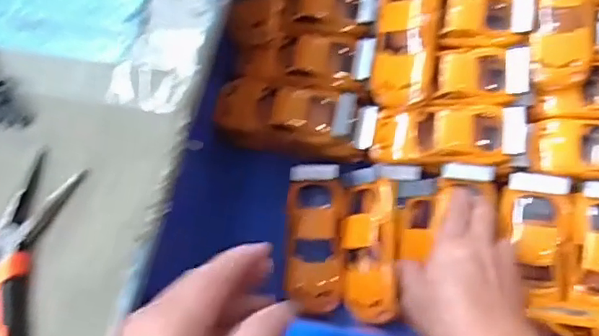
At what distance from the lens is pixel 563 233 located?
18.43 inches

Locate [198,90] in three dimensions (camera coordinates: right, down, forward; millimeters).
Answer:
(-65, -50, 367)

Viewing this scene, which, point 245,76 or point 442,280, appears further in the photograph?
point 245,76

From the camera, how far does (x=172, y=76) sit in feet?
1.199

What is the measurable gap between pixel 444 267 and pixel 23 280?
0.880ft

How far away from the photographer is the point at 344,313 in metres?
0.529

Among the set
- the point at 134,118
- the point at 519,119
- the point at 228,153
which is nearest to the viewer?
the point at 134,118

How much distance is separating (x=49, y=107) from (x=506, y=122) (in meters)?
0.352

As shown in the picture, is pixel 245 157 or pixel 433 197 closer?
pixel 433 197

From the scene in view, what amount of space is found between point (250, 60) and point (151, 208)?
257 millimetres

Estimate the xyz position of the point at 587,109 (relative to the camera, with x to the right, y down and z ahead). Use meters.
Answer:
(0.254, -0.051, 0.501)

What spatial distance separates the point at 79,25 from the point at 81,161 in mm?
96

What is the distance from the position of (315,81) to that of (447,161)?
14.3cm

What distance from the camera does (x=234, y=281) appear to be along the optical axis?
0.292 metres

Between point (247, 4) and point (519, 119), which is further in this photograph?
point (247, 4)

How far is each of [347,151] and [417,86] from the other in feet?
0.294

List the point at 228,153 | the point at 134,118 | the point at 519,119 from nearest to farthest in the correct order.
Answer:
the point at 134,118
the point at 519,119
the point at 228,153

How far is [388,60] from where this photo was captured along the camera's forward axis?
0.528m

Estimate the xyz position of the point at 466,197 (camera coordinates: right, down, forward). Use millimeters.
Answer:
(135, 24, 462)

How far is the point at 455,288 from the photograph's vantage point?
0.386m

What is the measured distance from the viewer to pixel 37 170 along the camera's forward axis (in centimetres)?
35.4

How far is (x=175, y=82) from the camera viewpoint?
0.364 m

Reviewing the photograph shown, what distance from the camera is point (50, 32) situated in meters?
0.386
